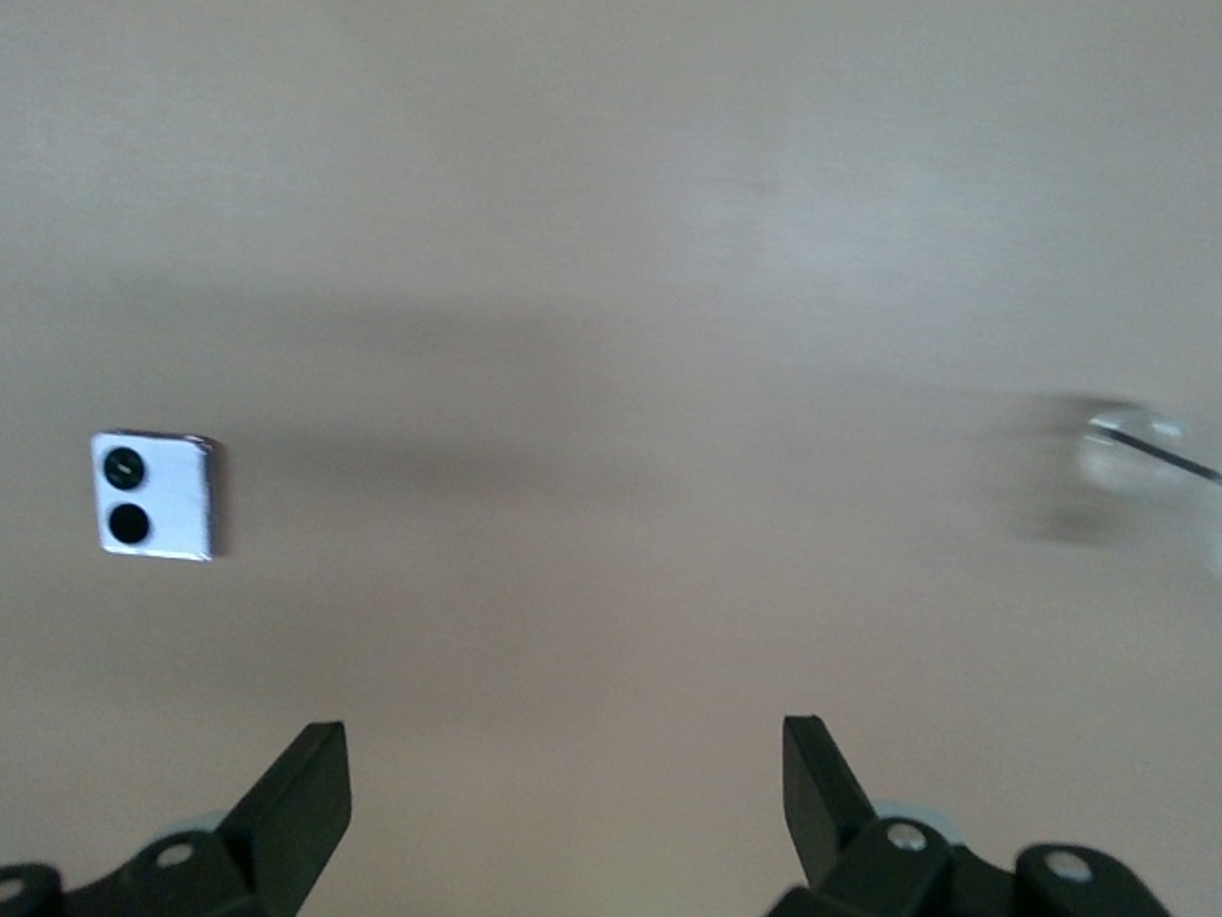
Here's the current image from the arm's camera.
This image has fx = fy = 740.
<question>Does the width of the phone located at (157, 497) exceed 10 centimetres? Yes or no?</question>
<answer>no</answer>
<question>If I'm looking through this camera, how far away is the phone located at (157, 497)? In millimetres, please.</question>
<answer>498 millimetres</answer>
